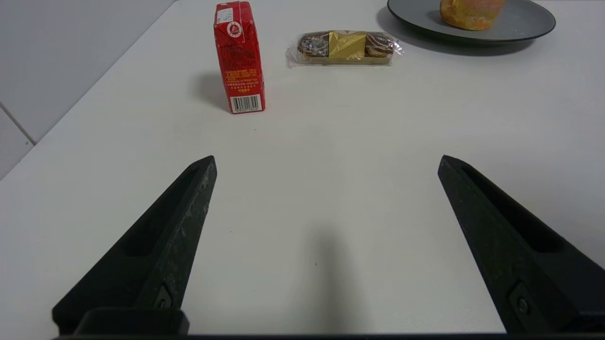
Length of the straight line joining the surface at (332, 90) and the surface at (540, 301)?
Approximately 0.284 meters.
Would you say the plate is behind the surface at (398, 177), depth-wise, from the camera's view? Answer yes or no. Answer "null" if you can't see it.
Yes.
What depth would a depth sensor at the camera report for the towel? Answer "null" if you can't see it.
null
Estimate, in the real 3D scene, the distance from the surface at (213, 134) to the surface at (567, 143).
Roughly 0.318 meters in a straight line.
